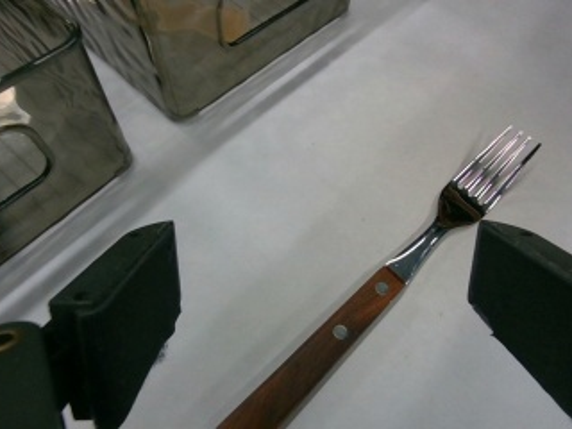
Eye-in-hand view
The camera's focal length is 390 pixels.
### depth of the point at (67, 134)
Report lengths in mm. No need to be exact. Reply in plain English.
154 mm, roughly.

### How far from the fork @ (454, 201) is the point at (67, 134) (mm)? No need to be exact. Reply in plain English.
Just about 180 mm.

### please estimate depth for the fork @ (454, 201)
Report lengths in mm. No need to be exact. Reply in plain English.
About 198 mm.

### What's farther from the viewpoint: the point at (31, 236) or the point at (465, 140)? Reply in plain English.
The point at (465, 140).

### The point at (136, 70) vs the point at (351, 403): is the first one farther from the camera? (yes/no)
yes

